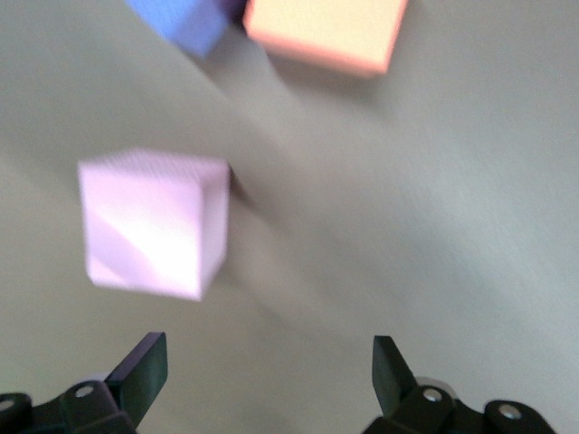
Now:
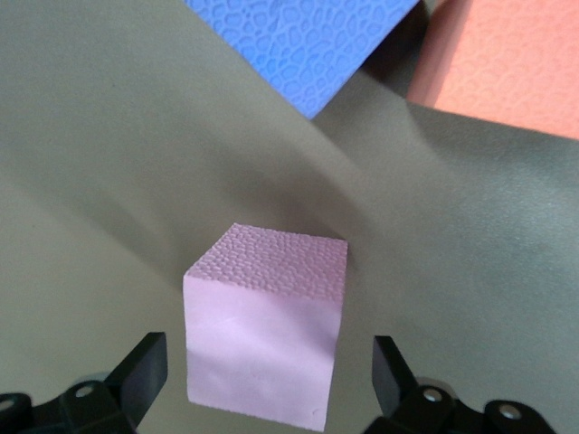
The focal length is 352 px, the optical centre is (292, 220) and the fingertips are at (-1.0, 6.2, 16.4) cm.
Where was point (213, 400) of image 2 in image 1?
[111, 277]
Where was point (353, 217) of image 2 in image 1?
[229, 141]
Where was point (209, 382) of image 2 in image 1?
[106, 259]
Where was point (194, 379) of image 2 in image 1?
[94, 257]
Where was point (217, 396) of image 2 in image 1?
[113, 272]
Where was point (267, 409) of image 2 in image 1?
[151, 279]
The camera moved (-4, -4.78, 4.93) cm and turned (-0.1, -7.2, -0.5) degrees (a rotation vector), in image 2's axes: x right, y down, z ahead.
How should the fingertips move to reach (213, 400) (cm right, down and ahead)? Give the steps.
Same point in image 1: (111, 277)
Lens distortion: small
Without the rotation = (111, 277) rotated by (0.1, 7.2, 0.5) degrees = (163, 272)
Parallax in y = 272 - 400 = -128 px
Pixels from centre = 272 - 220 = 52 px
Depth = (focal length * move down - pixels from centre * move ahead) / parallax = (352 * (-4.78) - 52 * 4.93) / (-128) = (-1682.56 - 256.36) / (-128) = -1938.92 / (-128) = 15.1 cm
Right of the camera = (x - centre x) * depth / focal length = (213 - 292) * 15.1 / 352 = -3.4 cm
Down from the camera = (y - centre y) * depth / focal length = (400 - 220) * 15.1 / 352 = 7.7 cm
Offset = (right, down, depth) - fingertips = (-3.4, 7.7, 15.1) - (-1.0, 6.2, 16.4) = (-2.4, 1.5, -1.3) cm
Between the fingers? maybe
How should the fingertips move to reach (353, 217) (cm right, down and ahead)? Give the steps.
Same point in image 1: (229, 141)
Lens distortion: small
Without the rotation = (229, 141) rotated by (0.1, 7.2, 0.5) degrees = (275, 141)
Parallax in x = 275 - 353 = -78 px
Pixels from centre = 275 - 292 = -17 px
Depth = (focal length * move right - pixels from centre * move ahead) / parallax = (352 * (-4) - (-17) * 4.93) / (-78) = (-1408 - (-83.81)) / (-78) = -1324.19 / (-78) = 17.0 cm
Right of the camera = (x - centre x) * depth / focal length = (353 - 292) * 17.0 / 352 = 2.9 cm
Down from the camera = (y - centre y) * depth / focal length = (217 - 220) * 17.0 / 352 = -0.1 cm
Offset = (right, down, depth) - fingertips = (2.9, -0.1, 17.0) - (-1.0, 6.2, 16.4) = (3.9, -6.3, 0.6) cm
Between the fingers? no
